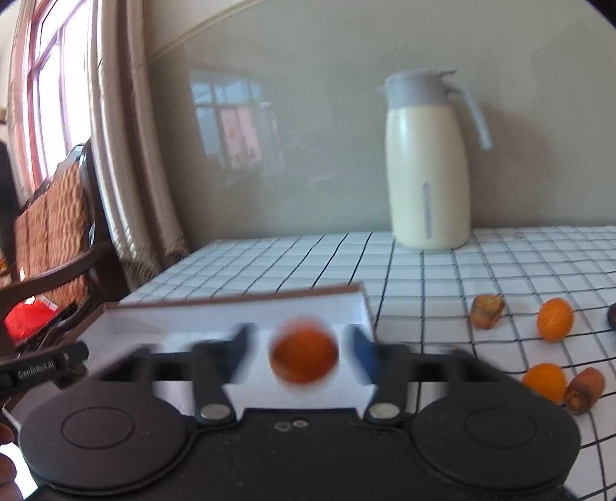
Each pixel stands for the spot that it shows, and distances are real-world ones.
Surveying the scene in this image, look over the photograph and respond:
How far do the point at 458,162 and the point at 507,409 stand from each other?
0.385 m

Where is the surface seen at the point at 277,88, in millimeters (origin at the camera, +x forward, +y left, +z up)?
(495, 49, 341)

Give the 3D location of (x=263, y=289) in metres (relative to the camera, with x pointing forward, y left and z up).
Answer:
(0.386, 0.052, -0.038)

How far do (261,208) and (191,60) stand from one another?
41.6 centimetres

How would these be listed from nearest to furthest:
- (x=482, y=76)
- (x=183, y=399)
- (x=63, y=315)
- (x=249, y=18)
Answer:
1. (x=183, y=399)
2. (x=482, y=76)
3. (x=249, y=18)
4. (x=63, y=315)

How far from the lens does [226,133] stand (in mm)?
571

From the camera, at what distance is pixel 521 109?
0.340m

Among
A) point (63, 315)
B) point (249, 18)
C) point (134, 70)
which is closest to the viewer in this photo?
point (249, 18)

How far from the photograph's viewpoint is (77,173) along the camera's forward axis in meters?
0.633

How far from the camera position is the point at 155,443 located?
0.138 feet

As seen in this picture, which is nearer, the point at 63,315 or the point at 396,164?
the point at 396,164

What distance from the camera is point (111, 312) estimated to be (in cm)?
30.7

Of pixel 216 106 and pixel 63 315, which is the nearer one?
pixel 216 106

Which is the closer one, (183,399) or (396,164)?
(183,399)

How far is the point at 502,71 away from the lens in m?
0.326

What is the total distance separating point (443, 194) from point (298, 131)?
0.304 m

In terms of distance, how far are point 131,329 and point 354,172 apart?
0.449m

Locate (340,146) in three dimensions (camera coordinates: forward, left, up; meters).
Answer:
(0.500, -0.071, 0.213)

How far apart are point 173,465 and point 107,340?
0.347 m

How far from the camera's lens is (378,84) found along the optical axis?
42.8 cm

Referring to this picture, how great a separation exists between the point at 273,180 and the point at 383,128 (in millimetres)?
245

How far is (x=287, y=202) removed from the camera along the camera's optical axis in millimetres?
583

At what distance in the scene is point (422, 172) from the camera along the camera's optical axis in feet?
1.164
